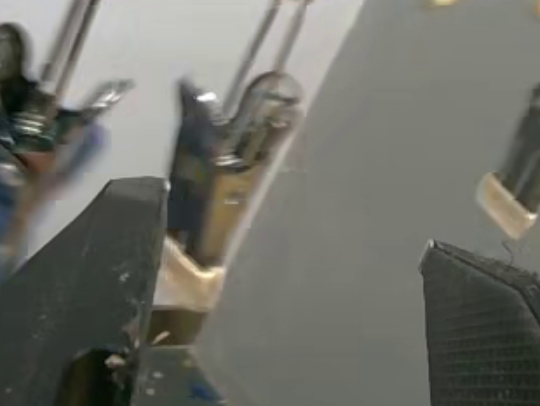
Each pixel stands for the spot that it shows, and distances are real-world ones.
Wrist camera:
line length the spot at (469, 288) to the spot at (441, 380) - 13 millimetres
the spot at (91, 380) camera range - 66 millimetres
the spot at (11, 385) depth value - 62 millimetres
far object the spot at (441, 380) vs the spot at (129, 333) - the spot at (441, 380)
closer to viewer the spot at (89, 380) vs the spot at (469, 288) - the spot at (89, 380)
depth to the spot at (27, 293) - 72 millimetres
